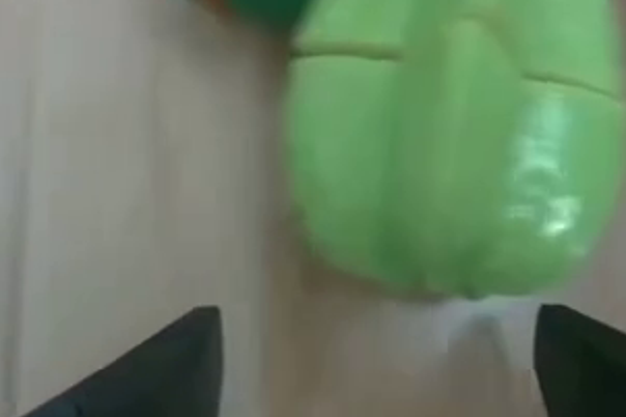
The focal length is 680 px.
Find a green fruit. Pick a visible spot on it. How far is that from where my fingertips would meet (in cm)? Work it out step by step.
Where the fingertips would meet: pixel (384, 331), depth ≈ 10.9 cm
Green fruit: pixel (461, 115), depth ≈ 8.9 cm
Ahead = object depth − fingertip depth = 8.9 − 10.9 = -2.0 cm
Right of the fingertips ≈ 0.8 cm
Down from the fingertips ≈ -3.2 cm
Distance = √(ahead² + right² + down²) = √((-2.0)² + 0.8² + (-3.2)²) = 3.9 cm
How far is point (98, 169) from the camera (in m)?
0.13
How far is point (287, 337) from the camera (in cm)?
12.5
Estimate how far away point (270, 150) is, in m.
0.13
